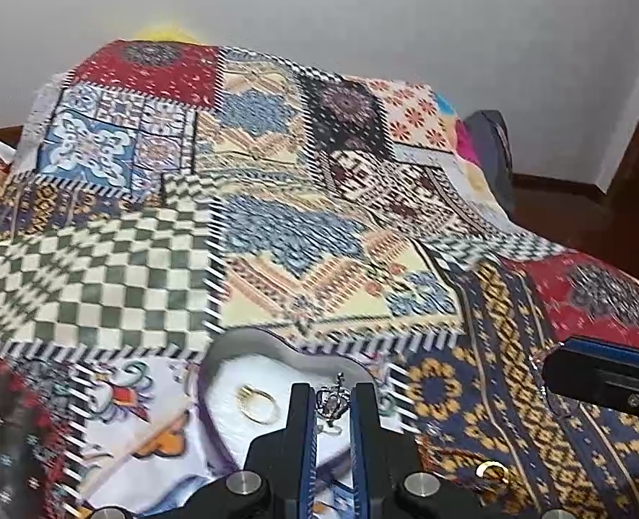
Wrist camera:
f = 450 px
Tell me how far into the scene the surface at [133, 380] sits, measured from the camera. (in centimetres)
23.4
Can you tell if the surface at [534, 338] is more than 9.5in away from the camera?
yes
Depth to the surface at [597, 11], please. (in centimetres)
137.3
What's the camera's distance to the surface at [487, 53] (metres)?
1.472
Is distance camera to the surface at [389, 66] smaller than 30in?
no
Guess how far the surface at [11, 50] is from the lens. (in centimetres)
107.7
